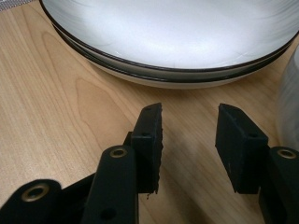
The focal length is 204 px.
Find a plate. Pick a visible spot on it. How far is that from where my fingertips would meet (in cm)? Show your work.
Where the fingertips would meet: pixel (185, 123), depth ≈ 11.2 cm
Plate: pixel (177, 32), depth ≈ 15.7 cm
Ahead = object depth − fingertip depth = 15.7 − 11.2 = 4.5 cm
Right of the fingertips ≈ -0.2 cm
Down from the fingertips ≈ -6.8 cm
Total distance = √(ahead² + right² + down²) = √(4.5² + (-0.2)² + (-6.8)²) = 8.2 cm
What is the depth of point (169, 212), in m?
0.100
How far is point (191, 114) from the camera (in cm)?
13.0
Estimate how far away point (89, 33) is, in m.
0.135
